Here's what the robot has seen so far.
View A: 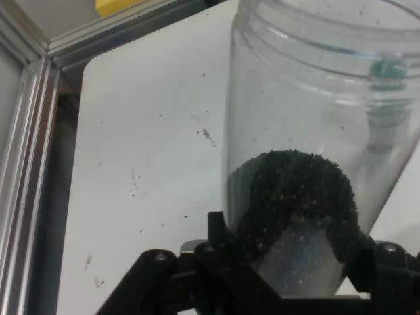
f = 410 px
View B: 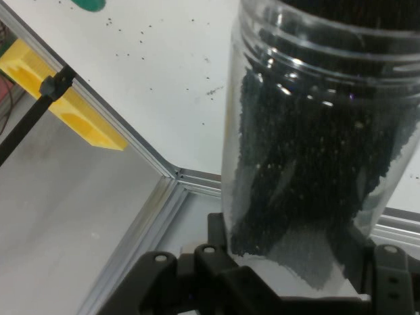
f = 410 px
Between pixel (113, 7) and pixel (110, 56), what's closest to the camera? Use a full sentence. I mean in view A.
For pixel (113, 7) versus pixel (110, 56), closer to the camera is pixel (110, 56).
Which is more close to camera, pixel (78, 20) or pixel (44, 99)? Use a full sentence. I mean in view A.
Depth-wise, of pixel (78, 20) and pixel (44, 99), the nearer is pixel (44, 99).
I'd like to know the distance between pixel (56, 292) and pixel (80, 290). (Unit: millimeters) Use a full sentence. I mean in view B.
From pixel (56, 292) to pixel (80, 290) it is 71 mm.
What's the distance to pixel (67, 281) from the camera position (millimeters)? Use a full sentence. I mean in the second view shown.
Pixel (67, 281) sits 1053 mm from the camera.
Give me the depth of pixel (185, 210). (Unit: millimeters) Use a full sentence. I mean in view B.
The photo places pixel (185, 210) at a depth of 1036 mm.
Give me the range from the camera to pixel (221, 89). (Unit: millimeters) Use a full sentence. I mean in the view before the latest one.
Relative to the camera, pixel (221, 89) sits at a depth of 589 mm.
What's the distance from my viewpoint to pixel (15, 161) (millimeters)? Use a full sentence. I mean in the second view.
In camera coordinates, pixel (15, 161) has a depth of 1464 mm.
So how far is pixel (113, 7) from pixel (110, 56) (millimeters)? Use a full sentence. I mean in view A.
Measured point to point, pixel (113, 7) and pixel (110, 56) are 220 mm apart.
